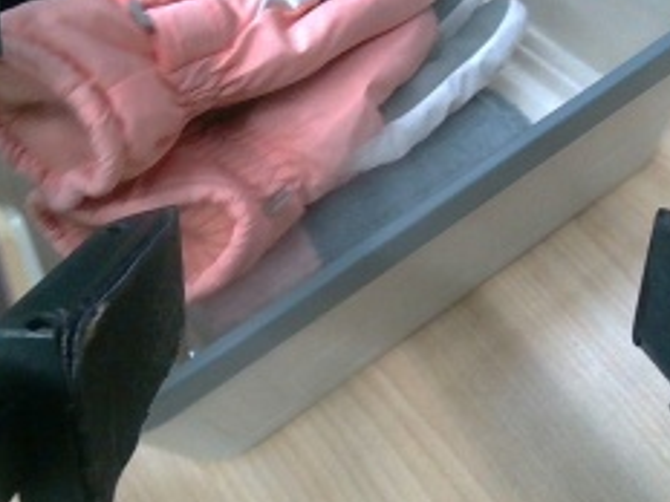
Which one is closer to the lens, the surface at (189, 390) or the surface at (241, 489), in this image? The surface at (189, 390).
How far away from the viewer does the surface at (362, 36) sit, in inches? Around 8.5 inches.
For this image, determine the depth of the surface at (573, 448). (in inches) Around 8.5 inches.
which one is more distant the surface at (30, 252) or the surface at (307, 364) The surface at (30, 252).
4 inches — is the surface at (607, 157) closer than that to the camera? True or false? False.
Estimate the distance that separates the surface at (362, 36) and the surface at (189, 390). (in inches) Around 5.1 inches.
